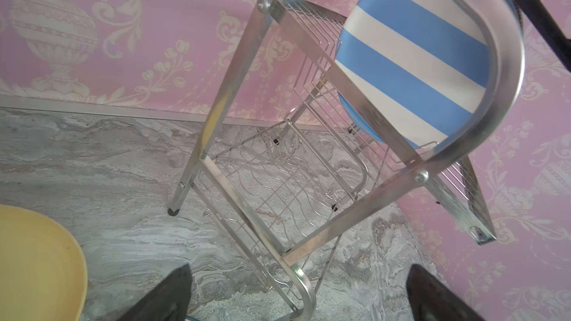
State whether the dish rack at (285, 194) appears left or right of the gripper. left
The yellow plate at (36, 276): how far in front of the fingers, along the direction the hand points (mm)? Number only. 98
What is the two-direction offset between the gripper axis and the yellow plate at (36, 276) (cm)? left 28 and down 13
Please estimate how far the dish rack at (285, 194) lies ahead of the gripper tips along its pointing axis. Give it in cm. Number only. 37
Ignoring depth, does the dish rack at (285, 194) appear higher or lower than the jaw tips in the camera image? higher
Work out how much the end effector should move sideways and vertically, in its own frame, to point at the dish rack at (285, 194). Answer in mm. left 28 and down 235
